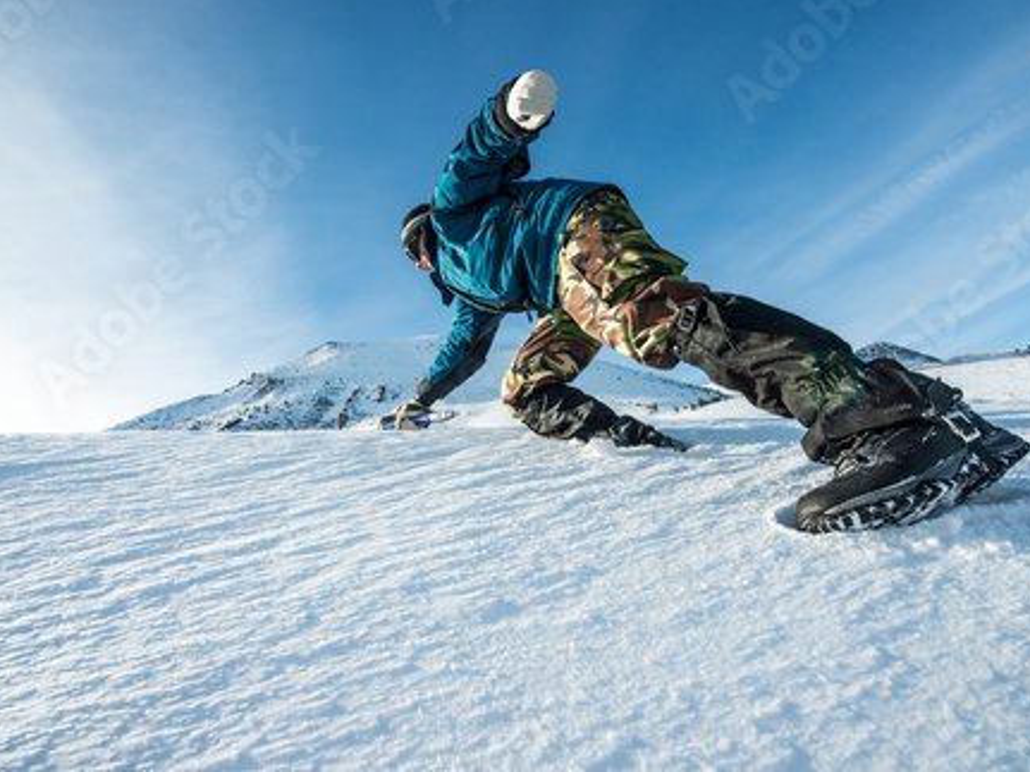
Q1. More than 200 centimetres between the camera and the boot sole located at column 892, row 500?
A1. nope

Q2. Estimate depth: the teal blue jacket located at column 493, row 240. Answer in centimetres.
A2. Its depth is about 185.4 centimetres.

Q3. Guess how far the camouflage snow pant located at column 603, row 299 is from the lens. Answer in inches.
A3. Its depth is about 60.1 inches.

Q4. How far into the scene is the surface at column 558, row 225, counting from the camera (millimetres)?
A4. Roughly 1690 millimetres from the viewpoint.

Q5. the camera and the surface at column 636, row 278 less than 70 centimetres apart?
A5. nope

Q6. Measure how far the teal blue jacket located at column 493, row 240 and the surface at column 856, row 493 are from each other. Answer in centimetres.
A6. roughly 109.6 centimetres

